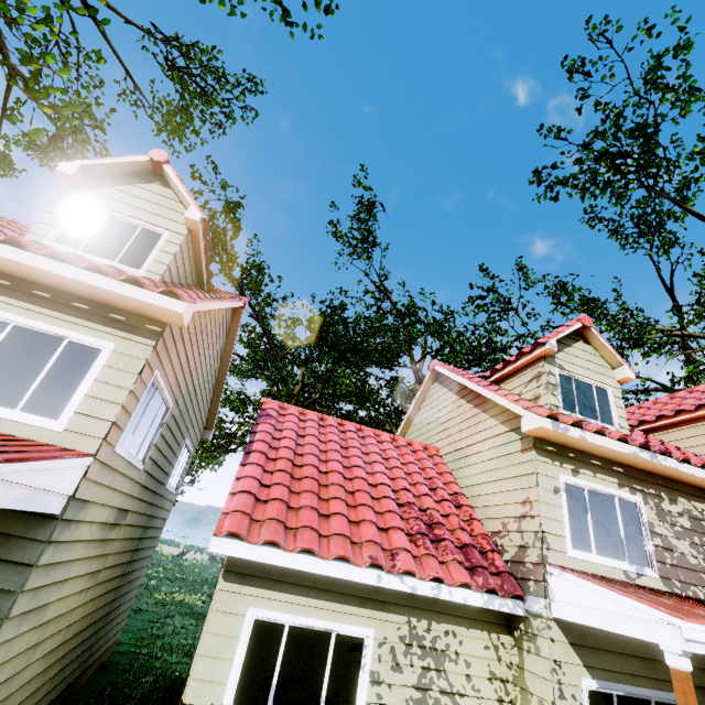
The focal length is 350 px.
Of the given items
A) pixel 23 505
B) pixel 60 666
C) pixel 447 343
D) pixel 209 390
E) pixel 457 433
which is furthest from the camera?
pixel 447 343

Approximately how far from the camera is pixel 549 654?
5320 millimetres

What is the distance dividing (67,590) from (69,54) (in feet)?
76.4

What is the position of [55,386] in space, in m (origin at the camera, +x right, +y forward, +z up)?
(-4.18, 4.96, -0.47)

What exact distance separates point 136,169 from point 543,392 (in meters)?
9.53

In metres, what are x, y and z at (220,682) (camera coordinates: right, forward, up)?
(-1.78, 4.77, -4.46)

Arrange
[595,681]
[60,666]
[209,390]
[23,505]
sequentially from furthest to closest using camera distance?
[209,390] → [60,666] → [595,681] → [23,505]

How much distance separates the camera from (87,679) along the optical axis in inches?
313

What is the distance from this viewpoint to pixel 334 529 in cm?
583

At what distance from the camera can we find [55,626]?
17.0ft

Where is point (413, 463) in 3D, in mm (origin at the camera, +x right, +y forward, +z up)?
(1561, 9000, -2827)

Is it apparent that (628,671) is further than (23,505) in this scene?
Yes

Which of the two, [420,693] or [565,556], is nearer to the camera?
[420,693]

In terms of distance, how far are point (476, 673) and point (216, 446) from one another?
1912 cm

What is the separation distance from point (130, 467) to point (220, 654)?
3295 millimetres

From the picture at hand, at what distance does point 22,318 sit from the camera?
16.9 ft

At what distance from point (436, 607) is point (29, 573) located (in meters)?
5.75

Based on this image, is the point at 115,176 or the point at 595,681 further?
the point at 115,176

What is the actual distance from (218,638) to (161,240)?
6440 millimetres

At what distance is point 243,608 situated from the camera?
5176mm

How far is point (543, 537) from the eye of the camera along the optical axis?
6117 mm

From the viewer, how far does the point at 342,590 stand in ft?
18.5

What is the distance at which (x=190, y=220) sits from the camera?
655 cm
